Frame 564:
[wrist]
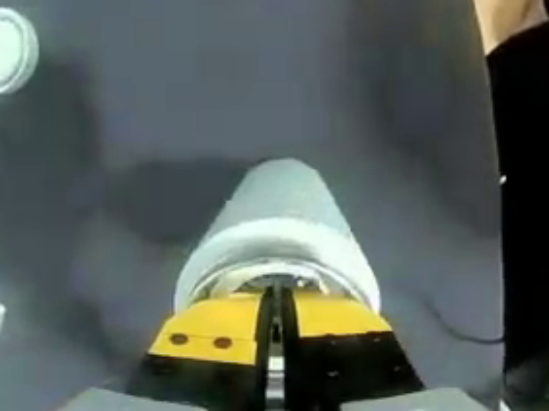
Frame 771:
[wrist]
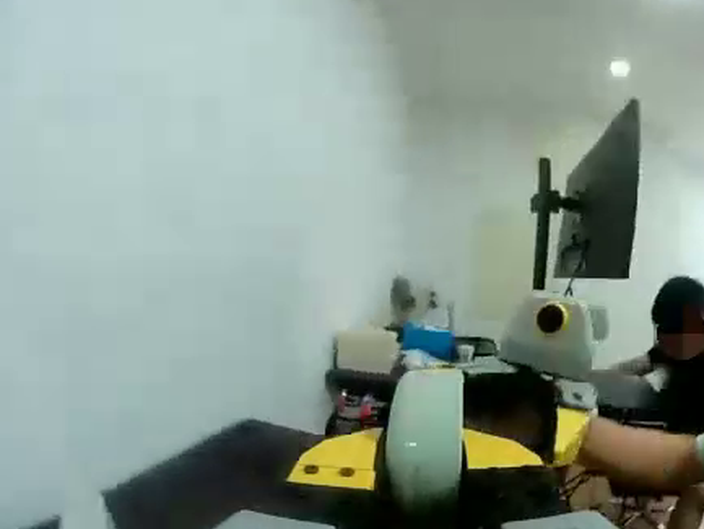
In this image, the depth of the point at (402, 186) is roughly 86.9in.
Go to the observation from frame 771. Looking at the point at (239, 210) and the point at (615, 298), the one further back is the point at (615, 298).
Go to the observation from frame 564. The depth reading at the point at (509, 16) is 34.6in.
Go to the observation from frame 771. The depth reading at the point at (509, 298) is 81.3in.
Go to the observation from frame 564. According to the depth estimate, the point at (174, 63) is 9.8in from the camera.
